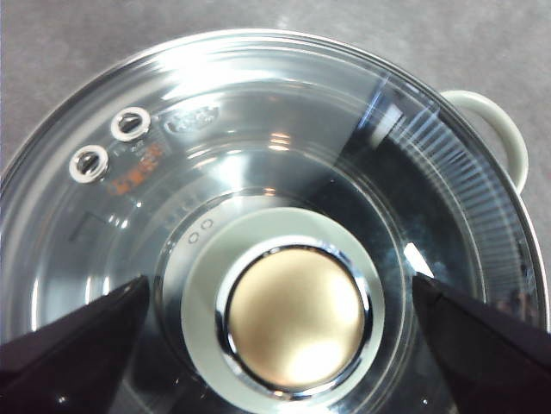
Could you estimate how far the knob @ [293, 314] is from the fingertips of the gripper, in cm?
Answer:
2.1
